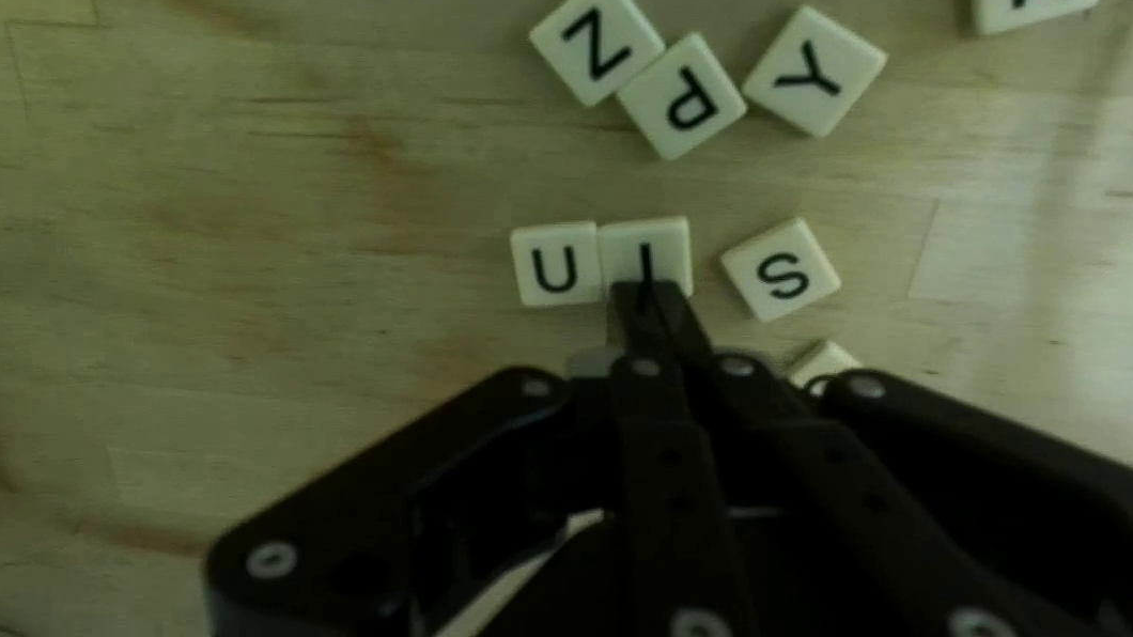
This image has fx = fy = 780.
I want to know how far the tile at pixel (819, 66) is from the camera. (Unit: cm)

About 14.3 cm.

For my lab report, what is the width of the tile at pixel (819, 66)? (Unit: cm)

About 1.9 cm.

